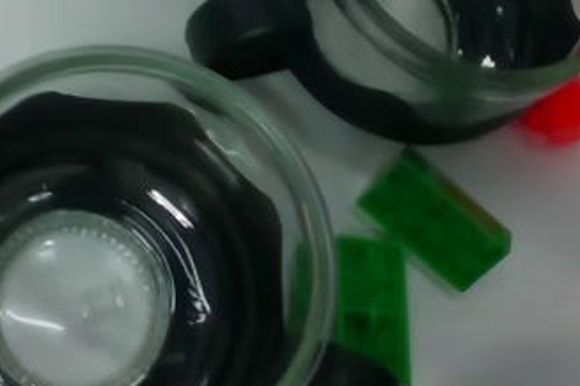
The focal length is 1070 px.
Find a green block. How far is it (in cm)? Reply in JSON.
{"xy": [415, 202], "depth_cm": 24.6}
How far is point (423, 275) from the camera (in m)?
0.246
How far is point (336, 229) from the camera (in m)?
0.244
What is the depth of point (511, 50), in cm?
25.8
